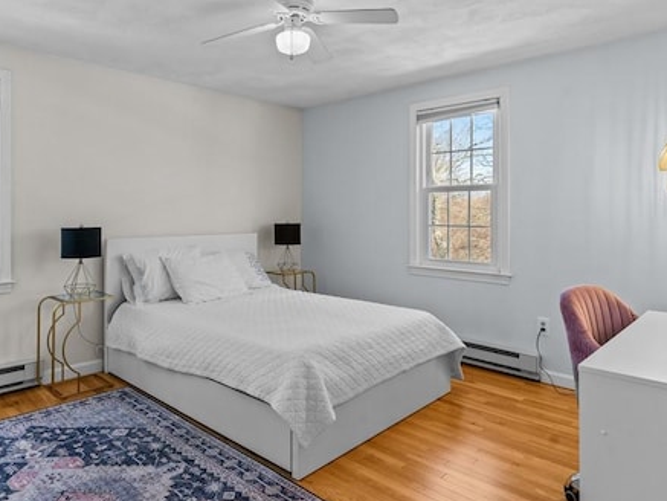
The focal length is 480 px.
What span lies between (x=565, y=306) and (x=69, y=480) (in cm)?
257

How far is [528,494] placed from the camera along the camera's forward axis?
2.43m

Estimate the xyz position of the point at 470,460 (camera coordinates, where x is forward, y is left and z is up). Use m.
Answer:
(2.73, -0.72, -1.12)

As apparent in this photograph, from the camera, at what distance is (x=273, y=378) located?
251cm

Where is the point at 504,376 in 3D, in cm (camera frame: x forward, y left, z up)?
(413, -137, -102)

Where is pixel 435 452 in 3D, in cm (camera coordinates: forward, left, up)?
(280, -55, -112)

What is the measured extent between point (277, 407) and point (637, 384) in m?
1.48

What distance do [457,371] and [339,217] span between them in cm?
216

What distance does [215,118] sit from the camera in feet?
15.0

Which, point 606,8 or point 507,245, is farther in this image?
point 507,245

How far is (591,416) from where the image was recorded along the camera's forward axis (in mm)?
1730

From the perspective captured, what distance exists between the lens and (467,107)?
4256mm

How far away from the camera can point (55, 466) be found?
93.5 inches

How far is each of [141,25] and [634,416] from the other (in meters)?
3.18

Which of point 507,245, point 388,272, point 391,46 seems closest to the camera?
point 391,46

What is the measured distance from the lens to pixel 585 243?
377 cm

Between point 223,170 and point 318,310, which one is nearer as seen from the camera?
point 318,310

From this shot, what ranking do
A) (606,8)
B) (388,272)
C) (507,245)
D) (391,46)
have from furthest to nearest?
(388,272)
(507,245)
(391,46)
(606,8)

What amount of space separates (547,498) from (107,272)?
3.26 m

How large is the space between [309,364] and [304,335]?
40 cm

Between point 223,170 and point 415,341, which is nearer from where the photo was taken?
point 415,341

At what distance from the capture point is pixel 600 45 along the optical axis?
360cm

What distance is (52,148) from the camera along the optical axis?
11.3 feet
